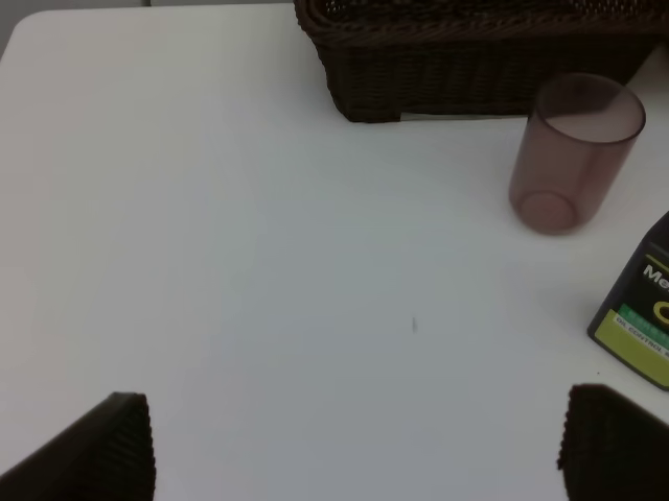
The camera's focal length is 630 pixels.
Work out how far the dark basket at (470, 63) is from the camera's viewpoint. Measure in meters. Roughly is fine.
0.50 m, roughly.
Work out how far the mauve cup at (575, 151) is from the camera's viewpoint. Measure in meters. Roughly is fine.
0.41 m, roughly.
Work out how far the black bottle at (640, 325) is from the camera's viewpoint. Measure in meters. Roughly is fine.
0.38 m, roughly.
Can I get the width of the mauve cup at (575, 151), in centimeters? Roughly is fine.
About 7 cm, judging by the image.
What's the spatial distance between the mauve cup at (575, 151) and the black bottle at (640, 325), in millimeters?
I'd say 115 mm.
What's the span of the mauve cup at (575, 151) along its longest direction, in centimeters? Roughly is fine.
I'd put the mauve cup at (575, 151) at 12 cm.
